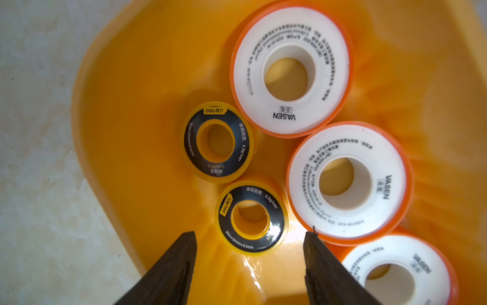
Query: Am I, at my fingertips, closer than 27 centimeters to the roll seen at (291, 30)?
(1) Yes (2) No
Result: 1
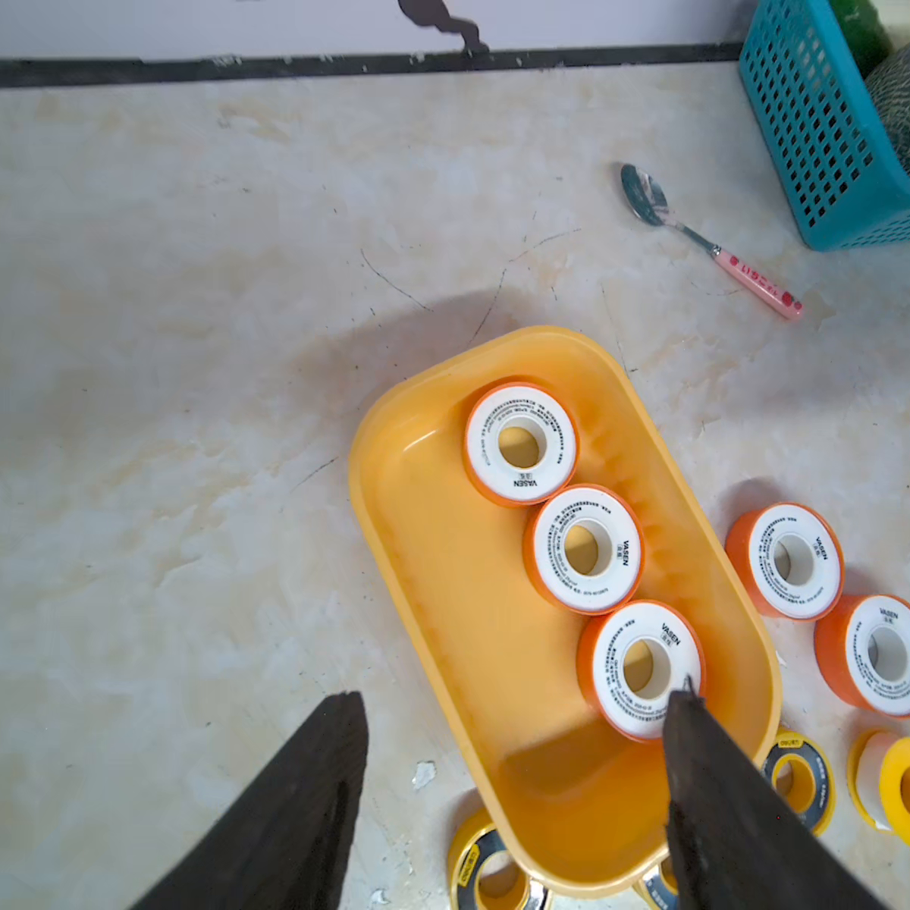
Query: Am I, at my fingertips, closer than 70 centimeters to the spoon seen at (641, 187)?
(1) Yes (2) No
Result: 1
